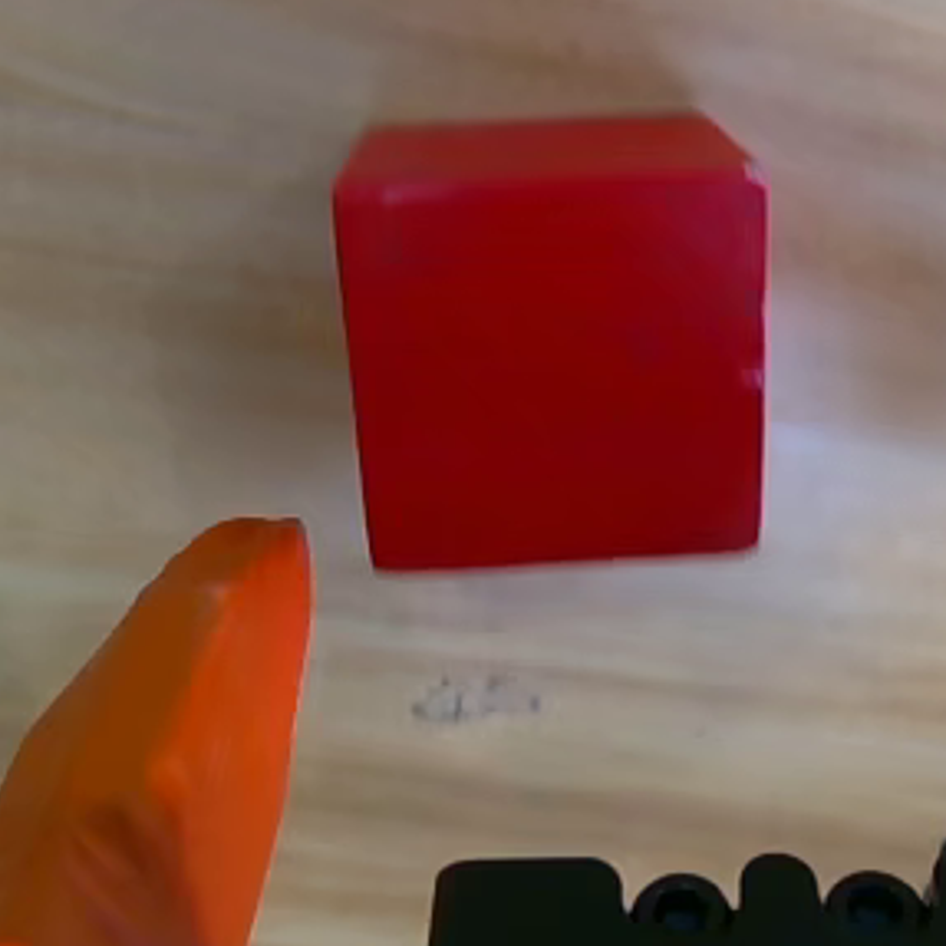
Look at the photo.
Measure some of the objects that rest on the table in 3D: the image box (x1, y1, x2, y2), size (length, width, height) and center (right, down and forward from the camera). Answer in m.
red cube: [333, 115, 765, 570]; [0.040, 0.039, 0.041]; [0.008, -0.018, 0.142] m

